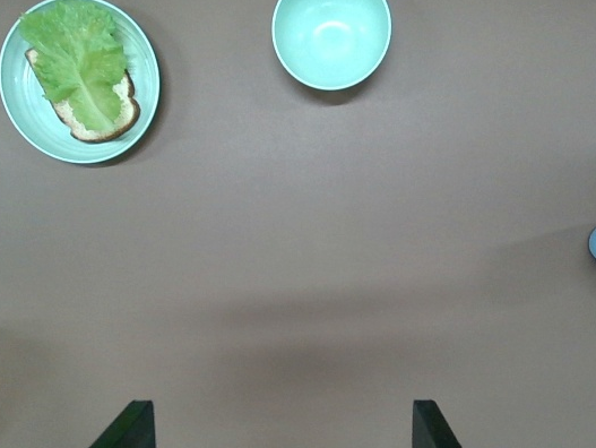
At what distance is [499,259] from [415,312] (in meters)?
0.129

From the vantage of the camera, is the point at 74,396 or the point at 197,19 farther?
the point at 74,396

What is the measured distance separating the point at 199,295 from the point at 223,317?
43mm

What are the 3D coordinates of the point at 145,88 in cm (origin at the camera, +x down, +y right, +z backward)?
(-17.0, -19.2, -56.6)

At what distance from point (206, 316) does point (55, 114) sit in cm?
32.4

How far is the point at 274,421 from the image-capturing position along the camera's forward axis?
0.596 m

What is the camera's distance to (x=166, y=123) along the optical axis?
0.574 meters

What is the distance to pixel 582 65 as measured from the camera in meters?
0.539

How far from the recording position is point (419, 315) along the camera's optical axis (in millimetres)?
573

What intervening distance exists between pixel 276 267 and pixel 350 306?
11.0cm

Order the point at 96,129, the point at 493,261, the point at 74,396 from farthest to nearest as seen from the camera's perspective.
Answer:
the point at 74,396 → the point at 493,261 → the point at 96,129

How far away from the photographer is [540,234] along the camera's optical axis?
0.557 metres

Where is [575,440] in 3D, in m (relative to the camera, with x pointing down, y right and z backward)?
(0.299, 0.382, -0.573)

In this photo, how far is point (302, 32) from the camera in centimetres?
54.0

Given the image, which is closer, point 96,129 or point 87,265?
point 96,129

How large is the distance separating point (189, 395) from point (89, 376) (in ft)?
0.463

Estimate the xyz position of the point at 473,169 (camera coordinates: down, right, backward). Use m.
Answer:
(-0.070, 0.224, -0.556)

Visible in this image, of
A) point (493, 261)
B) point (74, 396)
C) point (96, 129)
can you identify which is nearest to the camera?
point (96, 129)

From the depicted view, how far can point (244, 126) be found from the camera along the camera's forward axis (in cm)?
56.9

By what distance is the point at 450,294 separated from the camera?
22.40 inches

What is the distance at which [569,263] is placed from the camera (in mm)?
557

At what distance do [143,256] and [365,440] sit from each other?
0.396m

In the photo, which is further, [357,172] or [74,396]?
[74,396]
